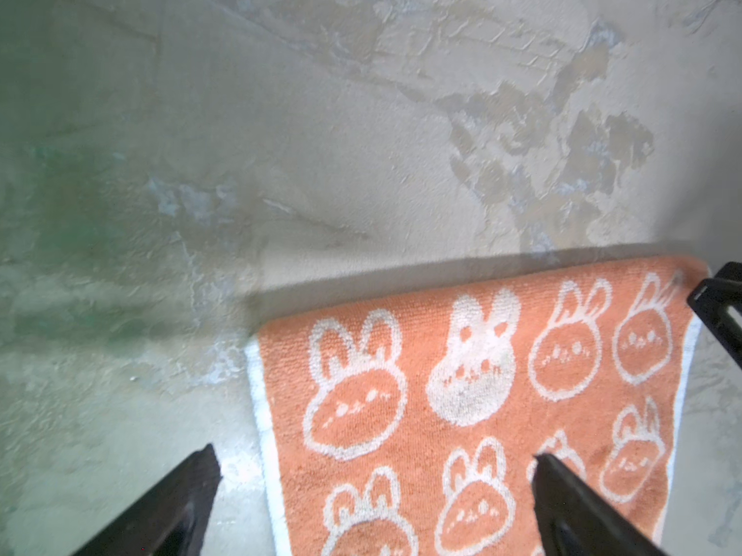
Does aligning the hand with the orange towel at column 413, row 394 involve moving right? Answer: Yes.
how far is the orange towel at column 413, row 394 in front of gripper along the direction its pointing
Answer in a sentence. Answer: For the fingertips to be even with the orange towel at column 413, row 394, the arm must advance 6 centimetres.
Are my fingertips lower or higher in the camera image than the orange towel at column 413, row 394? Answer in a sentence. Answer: In the camera image, the fingertips appear lower than the orange towel at column 413, row 394.
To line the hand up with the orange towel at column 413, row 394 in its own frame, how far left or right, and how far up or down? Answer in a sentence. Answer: The alignment correction needed for the orange towel at column 413, row 394 in the tool frame is 2 centimetres right and 3 centimetres down.
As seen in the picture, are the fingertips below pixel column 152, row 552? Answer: No.
